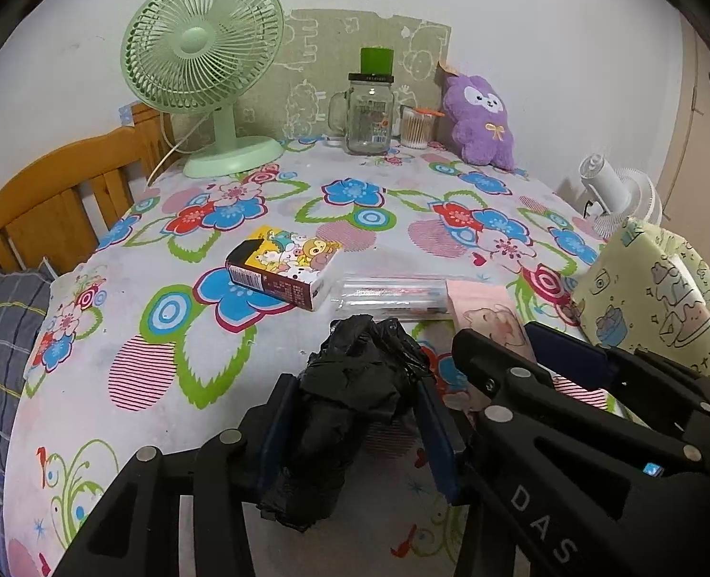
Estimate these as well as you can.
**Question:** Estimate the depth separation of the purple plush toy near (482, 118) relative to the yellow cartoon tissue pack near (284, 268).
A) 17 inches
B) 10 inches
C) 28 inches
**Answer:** B) 10 inches

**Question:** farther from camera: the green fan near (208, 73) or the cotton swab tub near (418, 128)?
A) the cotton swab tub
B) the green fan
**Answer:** A) the cotton swab tub

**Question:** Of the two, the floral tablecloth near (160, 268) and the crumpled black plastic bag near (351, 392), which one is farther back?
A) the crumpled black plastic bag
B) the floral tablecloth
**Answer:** B) the floral tablecloth

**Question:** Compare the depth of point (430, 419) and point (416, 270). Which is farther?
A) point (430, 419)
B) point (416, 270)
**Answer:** B) point (416, 270)

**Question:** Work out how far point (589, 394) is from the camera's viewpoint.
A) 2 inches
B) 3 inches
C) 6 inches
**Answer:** C) 6 inches

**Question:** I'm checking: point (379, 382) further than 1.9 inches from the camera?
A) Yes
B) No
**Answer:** A) Yes

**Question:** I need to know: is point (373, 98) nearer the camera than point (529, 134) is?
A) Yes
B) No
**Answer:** A) Yes

